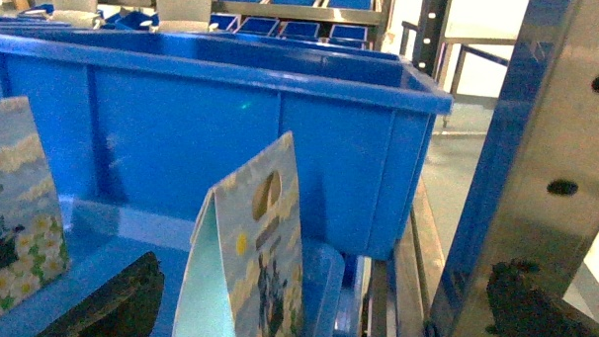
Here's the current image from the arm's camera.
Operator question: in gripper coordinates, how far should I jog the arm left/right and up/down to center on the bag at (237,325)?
The sideways and vertical offset from the gripper's axis to the bag at (237,325) is 3.6 centimeters left and 9.3 centimeters down.
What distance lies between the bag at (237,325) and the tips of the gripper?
From the end effector fingertips to the bag at (237,325) it is 11.5 centimeters.
